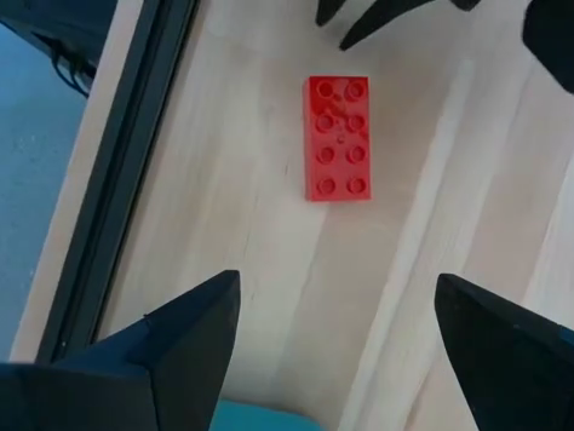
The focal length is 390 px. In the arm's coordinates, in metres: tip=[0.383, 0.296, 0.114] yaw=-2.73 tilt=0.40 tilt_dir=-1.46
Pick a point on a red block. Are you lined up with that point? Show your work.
Red block: pixel (337, 96)
Where the gripper would land: (297, 262)
Gap right in the picture ≈ 0.018 m
Gap up in the picture ≈ 0.088 m
Picture right, in the arm's axes = (cos(yaw), sin(yaw)) = (cos(-2.73), sin(-2.73)) = (-0.916, -0.400)
Picture up, in the arm's axes = (-sin(yaw), cos(yaw)) = (0.400, -0.916)
Move = gap right × picture right + gap up × picture up = 0.018 × (-0.916, -0.400) + 0.088 × (0.400, -0.916) = (0.019, -0.088) m
Goal = tip + move = (0.383, 0.296) + (0.019, -0.088) = (0.402, 0.208) m
Length of the move = √(0.019² + (-0.088)²) = 0.090 m
Lined up (within 0.02 m)? 0.090 ≥ 0.02, so no
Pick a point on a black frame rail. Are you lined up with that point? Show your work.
Black frame rail: pixel (153, 59)
Where the gripper would land: (297, 262)
Gap right in the picture ≈ -0.074 m
Gap up in the picture ≈ 0.103 m
Picture right, in the arm's axes = (cos(yaw), sin(yaw)) = (cos(-2.73), sin(-2.73)) = (-0.916, -0.400)
Picture up, in the arm's axes = (-sin(yaw), cos(yaw)) = (0.400, -0.916)
Move = gap right × picture right + gap up × picture up = -0.074 × (-0.916, -0.400) + 0.103 × (0.400, -0.916) = (0.109, -0.065) m
Goal = tip + move = (0.383, 0.296) + (0.109, -0.065) = (0.492, 0.231) m
Length of the move = √(0.109² + (-0.065)²) = 0.127 m
Lined up (within 0.02 m)? 0.127 ≥ 0.02, so no
